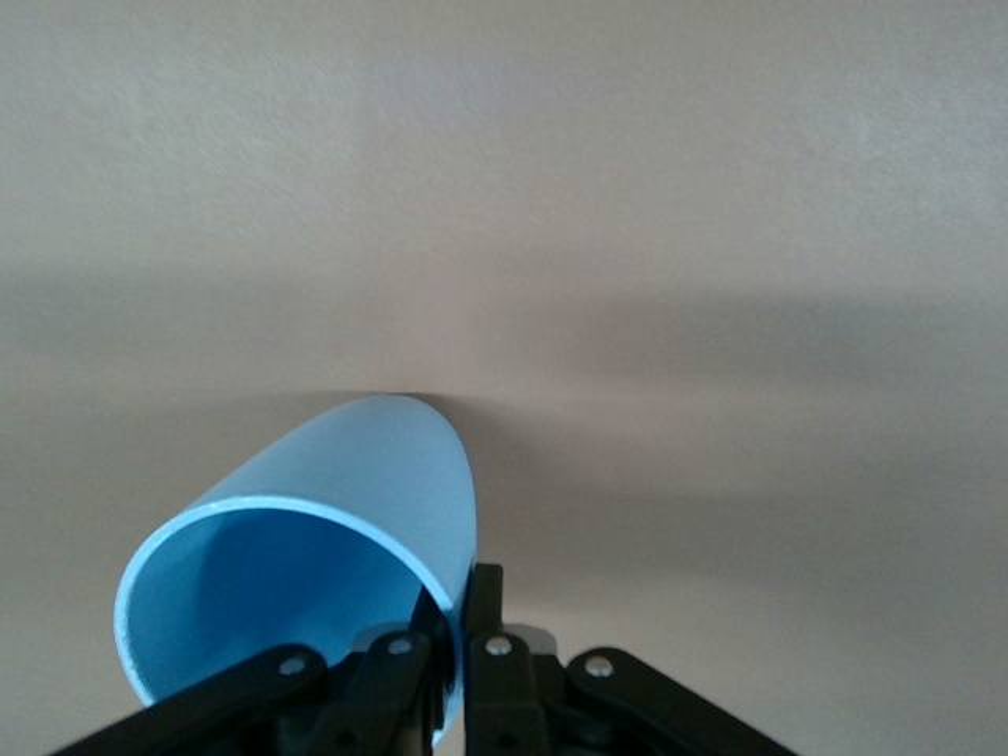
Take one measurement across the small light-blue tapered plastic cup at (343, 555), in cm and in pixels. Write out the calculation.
Real span ≈ 7.1 cm
Edge pixels: (147, 539), (472, 566)
Span in pixels = √((472 − 147)² + (566 − 539)²) = 326 px
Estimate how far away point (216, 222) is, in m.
0.21
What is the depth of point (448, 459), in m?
0.18
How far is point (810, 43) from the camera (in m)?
0.19
